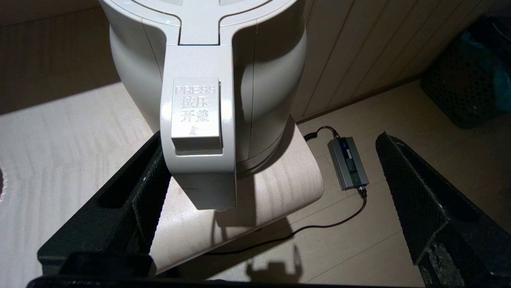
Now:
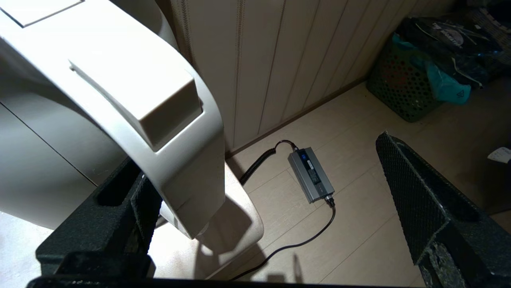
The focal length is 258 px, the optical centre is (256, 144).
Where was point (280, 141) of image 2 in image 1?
[323, 126]
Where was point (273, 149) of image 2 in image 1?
[314, 133]
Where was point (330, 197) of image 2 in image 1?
[363, 188]
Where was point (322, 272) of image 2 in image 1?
[344, 255]
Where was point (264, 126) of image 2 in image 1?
[310, 109]
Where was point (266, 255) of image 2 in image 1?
[293, 229]
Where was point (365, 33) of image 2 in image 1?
[432, 28]
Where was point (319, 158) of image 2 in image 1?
[358, 149]
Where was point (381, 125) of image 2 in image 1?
[428, 126]
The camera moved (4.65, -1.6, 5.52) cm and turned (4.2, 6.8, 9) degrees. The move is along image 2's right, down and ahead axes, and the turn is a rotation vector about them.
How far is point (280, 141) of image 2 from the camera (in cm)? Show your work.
Same point in image 1: (323, 126)
Lens distortion: small
Without the rotation = (323, 126) rotated by (-4.2, -6.8, -9) degrees = (289, 137)
Shift in x = 289 - 280 = 9 px, too small to triangulate
Depth ≈ 118.8 cm
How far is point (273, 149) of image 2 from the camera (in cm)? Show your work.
Same point in image 1: (314, 133)
Lens distortion: small
Without the rotation = (314, 133) rotated by (-4.2, -6.8, -9) degrees = (282, 146)
Shift in x = 282 - 273 = 9 px, too small to triangulate
Depth ≈ 116.1 cm
